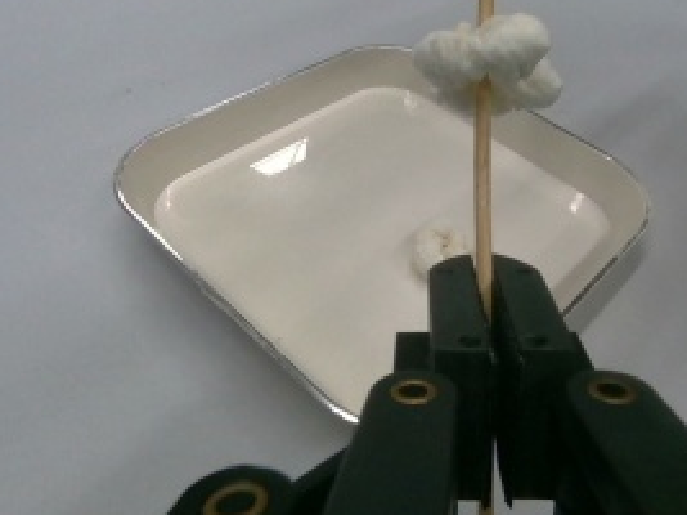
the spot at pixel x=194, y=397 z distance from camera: 0.16 meters
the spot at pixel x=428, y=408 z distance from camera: 0.07 meters
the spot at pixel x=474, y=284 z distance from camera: 0.09 meters
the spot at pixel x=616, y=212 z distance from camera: 0.21 meters
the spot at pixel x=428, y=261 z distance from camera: 0.18 meters
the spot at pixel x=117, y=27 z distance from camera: 0.30 meters
